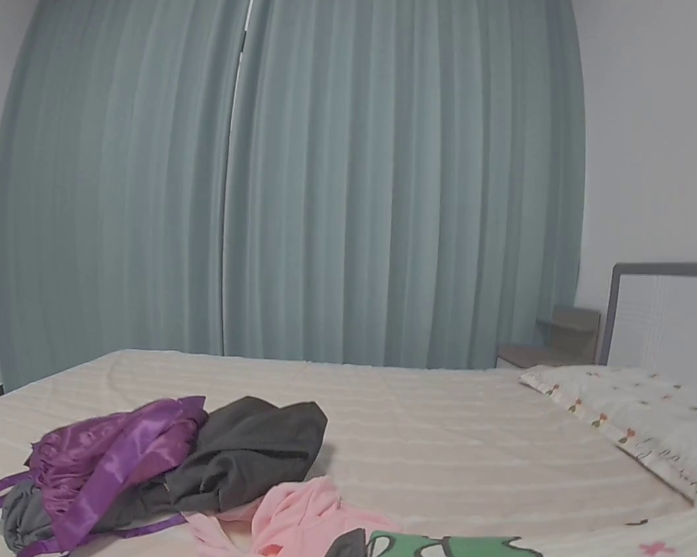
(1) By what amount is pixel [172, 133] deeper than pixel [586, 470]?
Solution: 1.063m behind.
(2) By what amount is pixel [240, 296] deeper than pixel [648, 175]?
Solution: 0.509m behind.
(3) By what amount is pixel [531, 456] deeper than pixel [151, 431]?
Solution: 0.159m behind.
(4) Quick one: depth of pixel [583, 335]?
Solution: Its depth is about 1.206m.
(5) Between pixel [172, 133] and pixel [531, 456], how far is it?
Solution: roughly 1.830m
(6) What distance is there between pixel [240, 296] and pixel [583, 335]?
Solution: About 1.478m, straight-line.
